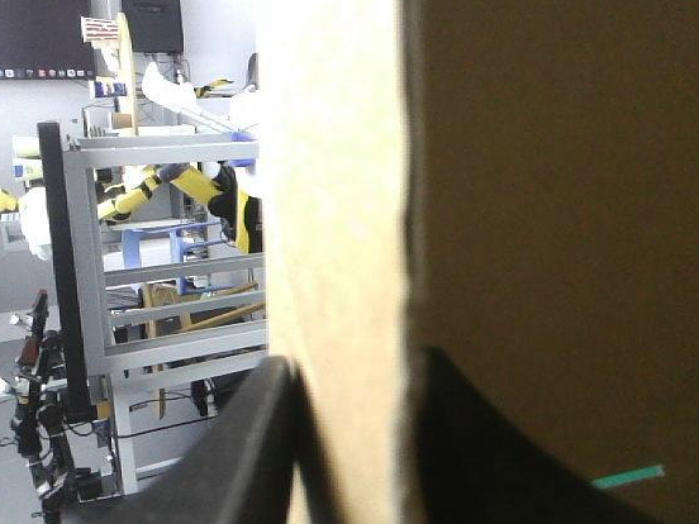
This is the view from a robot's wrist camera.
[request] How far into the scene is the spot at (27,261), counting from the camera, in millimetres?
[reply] ~4144 mm.
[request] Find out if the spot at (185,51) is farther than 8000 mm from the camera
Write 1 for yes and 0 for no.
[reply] 0
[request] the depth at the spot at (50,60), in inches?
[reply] ~155.2 in.
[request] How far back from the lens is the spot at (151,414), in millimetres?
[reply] ~3466 mm.
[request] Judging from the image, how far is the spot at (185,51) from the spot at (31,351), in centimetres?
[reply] ~245.3 cm.
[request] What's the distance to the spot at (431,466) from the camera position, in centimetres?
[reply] ~10.0 cm.
